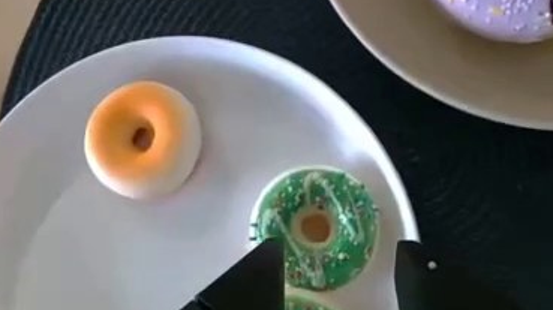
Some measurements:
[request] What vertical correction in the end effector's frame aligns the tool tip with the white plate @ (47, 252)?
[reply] down by 48 mm
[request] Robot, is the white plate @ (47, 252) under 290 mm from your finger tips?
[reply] yes
